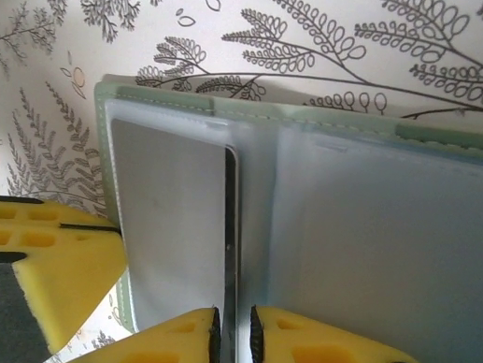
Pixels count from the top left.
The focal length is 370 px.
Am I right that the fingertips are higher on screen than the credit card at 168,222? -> No.
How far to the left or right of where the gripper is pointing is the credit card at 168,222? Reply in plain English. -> I'd say 2 centimetres left.
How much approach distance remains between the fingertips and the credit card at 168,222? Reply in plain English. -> Looks like 3 centimetres.
